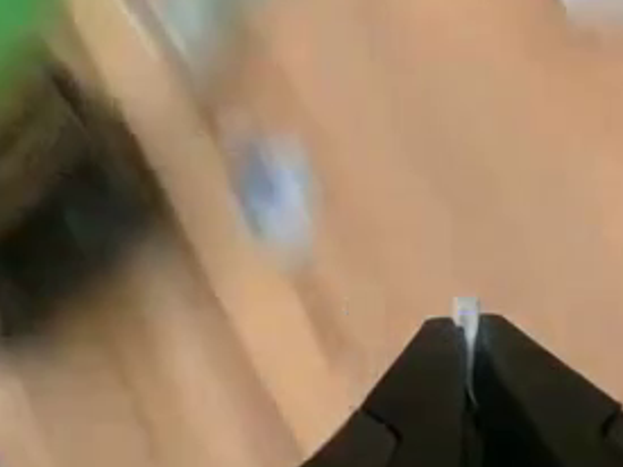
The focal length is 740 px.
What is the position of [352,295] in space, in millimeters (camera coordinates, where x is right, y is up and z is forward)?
(19, -28, 336)

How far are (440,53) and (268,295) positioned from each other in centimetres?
14.1

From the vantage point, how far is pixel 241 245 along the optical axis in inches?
14.86

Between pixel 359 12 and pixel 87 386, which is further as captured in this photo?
pixel 87 386

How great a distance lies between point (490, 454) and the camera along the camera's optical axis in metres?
0.086

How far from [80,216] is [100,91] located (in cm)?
7.6

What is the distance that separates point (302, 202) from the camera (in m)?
0.360

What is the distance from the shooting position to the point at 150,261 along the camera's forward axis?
40.9 centimetres

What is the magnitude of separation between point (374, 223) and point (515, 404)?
0.864 ft

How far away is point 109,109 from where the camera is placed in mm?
447

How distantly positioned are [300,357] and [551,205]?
0.441 ft

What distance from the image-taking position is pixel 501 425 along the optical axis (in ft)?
0.265

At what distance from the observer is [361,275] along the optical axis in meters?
0.336

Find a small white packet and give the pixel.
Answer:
(463,316)

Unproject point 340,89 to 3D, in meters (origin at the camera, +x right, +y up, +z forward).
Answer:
(0.015, 0.070, 0.361)

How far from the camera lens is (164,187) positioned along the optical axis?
41.4cm

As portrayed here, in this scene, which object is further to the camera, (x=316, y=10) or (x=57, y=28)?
(x=57, y=28)

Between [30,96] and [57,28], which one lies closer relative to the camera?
[30,96]
